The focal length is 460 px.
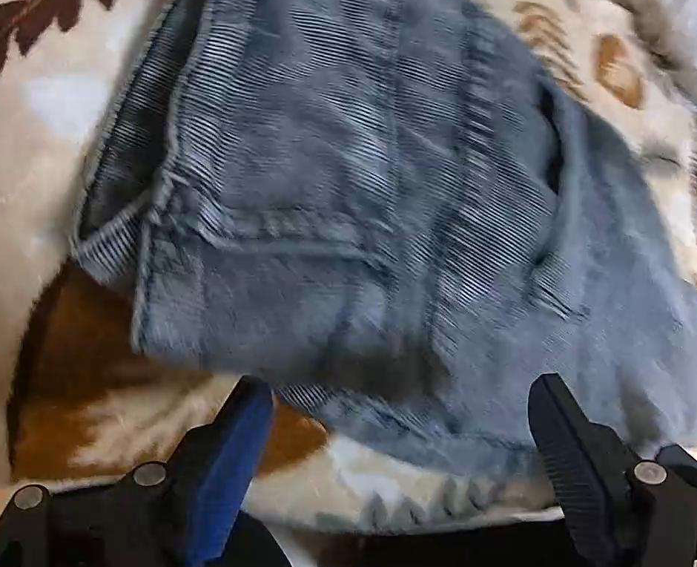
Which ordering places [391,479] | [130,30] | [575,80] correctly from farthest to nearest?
[575,80] → [391,479] → [130,30]

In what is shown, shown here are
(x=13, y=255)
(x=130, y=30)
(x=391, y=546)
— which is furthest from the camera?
(x=391, y=546)

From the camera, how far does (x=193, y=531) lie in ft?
0.227

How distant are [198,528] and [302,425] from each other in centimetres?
9.0

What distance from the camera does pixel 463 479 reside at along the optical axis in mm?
207

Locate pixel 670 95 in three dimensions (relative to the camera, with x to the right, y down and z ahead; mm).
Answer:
(505, -298, 549)

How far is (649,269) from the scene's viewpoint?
0.924 feet

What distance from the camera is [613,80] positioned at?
15.82 inches

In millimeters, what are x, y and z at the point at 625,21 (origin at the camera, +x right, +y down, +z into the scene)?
(373, -362, 469)

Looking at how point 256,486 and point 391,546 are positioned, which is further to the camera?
point 391,546

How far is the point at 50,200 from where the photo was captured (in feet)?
0.366

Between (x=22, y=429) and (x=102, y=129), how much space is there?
0.096 m

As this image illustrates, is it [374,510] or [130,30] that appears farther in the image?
[374,510]

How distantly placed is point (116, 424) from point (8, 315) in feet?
0.158

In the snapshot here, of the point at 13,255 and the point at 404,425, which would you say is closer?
the point at 13,255

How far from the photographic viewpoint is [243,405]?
0.105m

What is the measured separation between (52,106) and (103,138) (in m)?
0.022

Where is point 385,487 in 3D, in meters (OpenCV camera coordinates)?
(0.014, 0.089, 0.186)

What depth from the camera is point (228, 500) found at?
87 millimetres

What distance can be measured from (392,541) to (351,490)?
0.375m

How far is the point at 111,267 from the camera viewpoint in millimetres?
110

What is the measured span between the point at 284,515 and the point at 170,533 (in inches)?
4.78

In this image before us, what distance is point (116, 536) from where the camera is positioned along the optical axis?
6.1cm
